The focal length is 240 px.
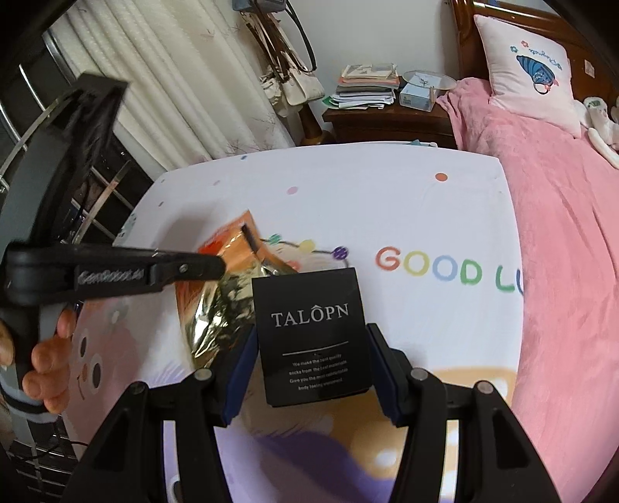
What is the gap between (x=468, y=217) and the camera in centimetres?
16.3

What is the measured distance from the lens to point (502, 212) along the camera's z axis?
0.502 feet

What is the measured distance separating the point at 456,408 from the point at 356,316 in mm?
70

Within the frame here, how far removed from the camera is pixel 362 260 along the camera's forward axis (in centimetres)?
17.7

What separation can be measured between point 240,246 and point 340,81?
80.0 centimetres

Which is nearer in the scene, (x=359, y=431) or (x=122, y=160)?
(x=359, y=431)

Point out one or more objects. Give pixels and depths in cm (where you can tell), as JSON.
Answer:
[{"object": "orange foil wrapper", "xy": [220, 309]}, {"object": "printed tablecloth", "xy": [387, 216], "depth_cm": 19.0}, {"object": "black TALOPN card", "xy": [311, 332], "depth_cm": 11.5}]

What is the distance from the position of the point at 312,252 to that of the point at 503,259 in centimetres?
15.7

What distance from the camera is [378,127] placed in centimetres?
67.4

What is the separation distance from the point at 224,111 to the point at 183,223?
1.443 ft

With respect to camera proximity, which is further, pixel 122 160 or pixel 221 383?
pixel 122 160

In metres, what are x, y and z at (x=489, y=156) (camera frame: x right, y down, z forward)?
(0.201, -0.122, 0.186)

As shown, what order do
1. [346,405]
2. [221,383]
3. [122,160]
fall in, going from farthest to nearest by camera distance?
[122,160] → [346,405] → [221,383]

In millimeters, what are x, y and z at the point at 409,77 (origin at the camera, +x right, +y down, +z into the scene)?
(351, -666, 586)

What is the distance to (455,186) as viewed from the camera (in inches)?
7.18

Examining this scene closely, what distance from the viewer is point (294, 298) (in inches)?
4.82

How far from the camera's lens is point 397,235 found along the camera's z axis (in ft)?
0.584

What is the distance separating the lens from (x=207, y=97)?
472 mm
